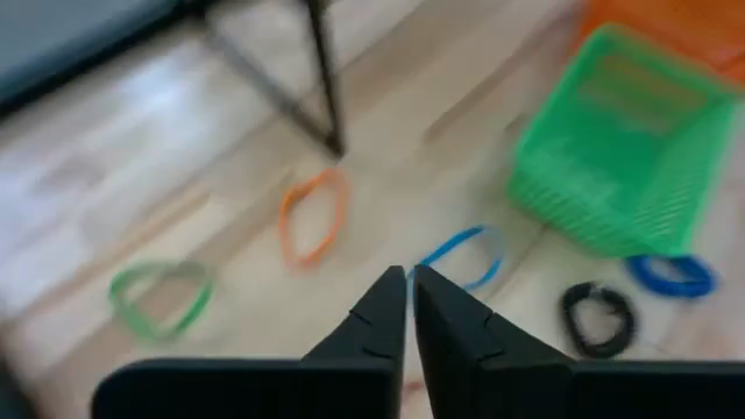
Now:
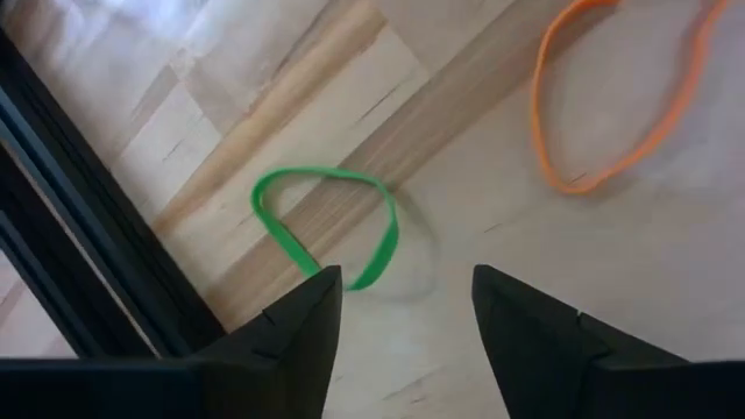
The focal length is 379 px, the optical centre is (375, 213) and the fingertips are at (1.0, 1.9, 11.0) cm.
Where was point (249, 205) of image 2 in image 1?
[105, 295]
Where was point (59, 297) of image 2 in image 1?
out of view
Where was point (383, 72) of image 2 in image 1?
[205, 220]
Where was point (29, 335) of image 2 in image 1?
out of view
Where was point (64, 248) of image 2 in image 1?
out of view
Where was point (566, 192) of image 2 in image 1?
[298, 262]
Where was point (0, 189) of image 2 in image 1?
out of view
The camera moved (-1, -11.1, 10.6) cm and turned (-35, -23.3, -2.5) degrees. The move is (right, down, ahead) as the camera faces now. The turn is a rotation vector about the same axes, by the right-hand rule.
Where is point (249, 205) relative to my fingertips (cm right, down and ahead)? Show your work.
Same point in image 1: (105, 295)
Lens distortion: small
Without the rotation = (105, 295) rotated by (35, 23.3, 2.5) degrees = (289, 49)
Shift in y = 49 - 205 = -156 px
Pixels from centre = 49 - 213 = -164 px
Depth = (focal length * move down - pixels from centre * move ahead) / shift = (379 * (-11.1) - (-164) * 10.6) / (-156) = (-4206.9 - (-1738.4)) / (-156) = -2468.5 / (-156) = 15.8 cm
Right of the camera = (x - centre x) * depth / focal length = (249 - 375) * 15.8 / 379 = -5.3 cm
Down from the camera = (y - centre y) * depth / focal length = (205 - 213) * 15.8 / 379 = -0.3 cm
From the fingertips = (right, down, depth) - fingertips = (-5.3, -0.3, 15.8) - (1.0, 1.9, 11.0) = (-6.3, -2.2, 4.8) cm
Between the fingers? no
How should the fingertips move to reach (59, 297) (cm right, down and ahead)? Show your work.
Same point in image 1: out of view, so can't triangulate
Depth by eye ≈ 18.9 cm
Right of the camera ≈ -16.0 cm
Down from the camera ≈ 4.3 cm
From the fingertips = (right, down, depth) - fingertips = (-16.0, 4.3, 18.9) - (1.0, 1.9, 11.0) = (-17.0, 2.4, 7.9) cm
Between the fingers? no
